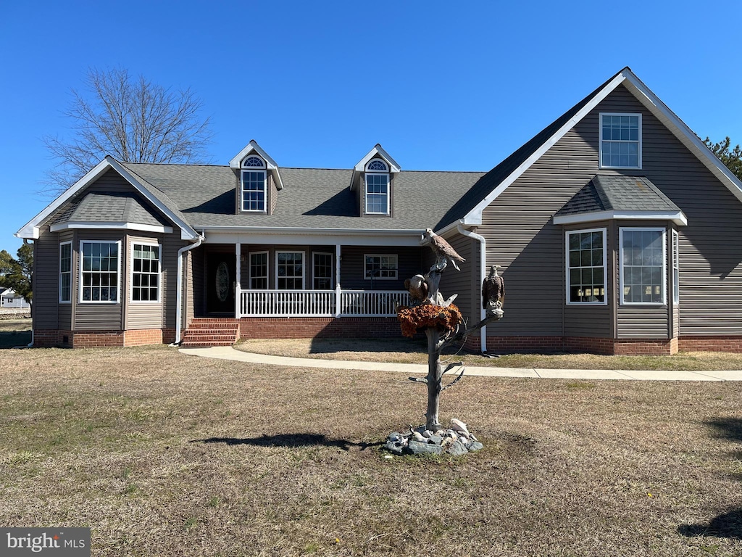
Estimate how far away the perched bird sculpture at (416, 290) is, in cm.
515.2
